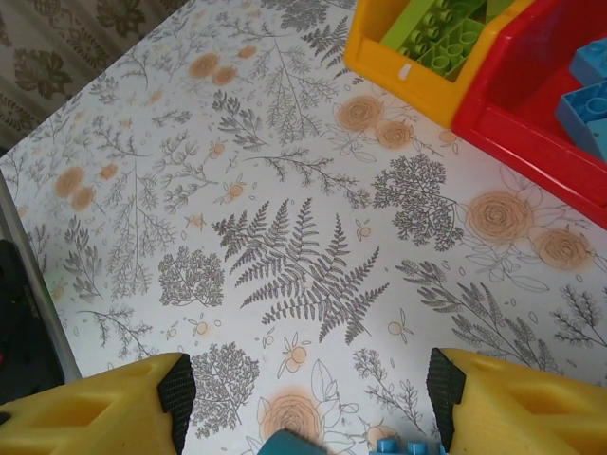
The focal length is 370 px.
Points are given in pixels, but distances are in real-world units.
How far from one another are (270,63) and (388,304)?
288mm

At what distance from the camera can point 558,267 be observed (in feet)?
0.74

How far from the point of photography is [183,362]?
87 mm

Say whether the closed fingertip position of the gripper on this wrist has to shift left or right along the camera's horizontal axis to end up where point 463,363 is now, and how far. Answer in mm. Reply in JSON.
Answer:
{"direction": "right", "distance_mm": 33}

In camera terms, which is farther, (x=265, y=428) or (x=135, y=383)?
(x=265, y=428)

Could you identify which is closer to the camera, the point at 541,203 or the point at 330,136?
the point at 541,203

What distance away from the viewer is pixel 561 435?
5.7cm

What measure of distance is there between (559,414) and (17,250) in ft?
1.57

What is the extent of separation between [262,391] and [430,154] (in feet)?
0.70

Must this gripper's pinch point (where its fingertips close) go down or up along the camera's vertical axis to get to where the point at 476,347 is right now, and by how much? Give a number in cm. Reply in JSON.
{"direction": "down", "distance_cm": 3.7}

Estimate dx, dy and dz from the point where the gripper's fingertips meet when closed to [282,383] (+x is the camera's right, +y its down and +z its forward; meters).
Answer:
(-0.017, 0.069, 0.153)

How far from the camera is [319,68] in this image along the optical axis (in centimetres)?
37.0

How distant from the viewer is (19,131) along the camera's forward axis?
1.753 ft

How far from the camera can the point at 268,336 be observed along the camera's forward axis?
0.26 m

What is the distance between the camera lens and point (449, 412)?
0.270ft

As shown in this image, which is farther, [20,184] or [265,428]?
[20,184]

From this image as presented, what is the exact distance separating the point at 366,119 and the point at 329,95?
0.05 m

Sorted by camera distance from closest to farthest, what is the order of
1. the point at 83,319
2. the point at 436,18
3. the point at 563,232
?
the point at 563,232 < the point at 436,18 < the point at 83,319

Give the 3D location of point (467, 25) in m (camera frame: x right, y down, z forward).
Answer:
(0.133, -0.168, 0.304)

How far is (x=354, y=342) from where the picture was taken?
0.24 meters

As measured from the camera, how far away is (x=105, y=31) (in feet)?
1.74

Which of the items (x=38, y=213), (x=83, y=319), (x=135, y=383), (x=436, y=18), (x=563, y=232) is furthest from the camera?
(x=38, y=213)

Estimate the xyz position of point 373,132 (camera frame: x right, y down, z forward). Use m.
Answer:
(0.057, -0.081, 0.315)

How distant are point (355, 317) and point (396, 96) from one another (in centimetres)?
17.5

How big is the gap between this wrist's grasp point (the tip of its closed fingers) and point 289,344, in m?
0.17

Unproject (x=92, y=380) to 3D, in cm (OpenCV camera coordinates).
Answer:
(-4.3, 3.1, 7.4)

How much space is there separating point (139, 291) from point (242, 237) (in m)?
0.10
